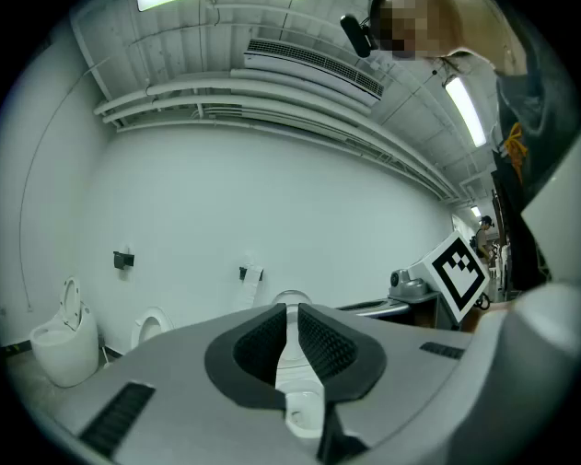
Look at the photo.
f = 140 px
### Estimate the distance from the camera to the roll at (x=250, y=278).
3.1 feet

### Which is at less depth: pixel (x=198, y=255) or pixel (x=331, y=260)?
Pixel (x=198, y=255)

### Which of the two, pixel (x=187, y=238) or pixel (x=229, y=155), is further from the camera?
Pixel (x=229, y=155)

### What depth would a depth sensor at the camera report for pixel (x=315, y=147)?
4.7 feet

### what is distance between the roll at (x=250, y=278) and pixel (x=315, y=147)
5.0 feet

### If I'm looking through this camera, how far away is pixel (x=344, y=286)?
4.0 feet

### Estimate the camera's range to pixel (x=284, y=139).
4.5 feet

